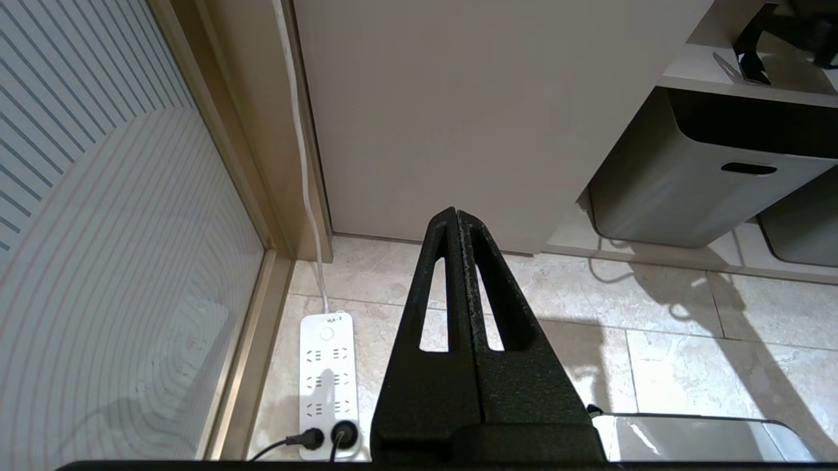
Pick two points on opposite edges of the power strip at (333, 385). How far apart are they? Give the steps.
True span ≈ 9.2 cm
Opposite edges: (299, 385), (356, 385)
Apparent span = 356 - 299 = 57 px
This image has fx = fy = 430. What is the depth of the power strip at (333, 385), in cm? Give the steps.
Depth = focal length * true span / apparent span = 430 * 9.2 / 57 = 69.4 cm
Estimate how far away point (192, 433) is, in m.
0.506
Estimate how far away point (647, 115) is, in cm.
65.9
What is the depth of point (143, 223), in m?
0.358
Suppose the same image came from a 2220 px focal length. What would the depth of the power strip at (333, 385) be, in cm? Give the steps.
Depth = focal length * true span / apparent span = 2220 * 9.2 / 57 = 358.3 cm
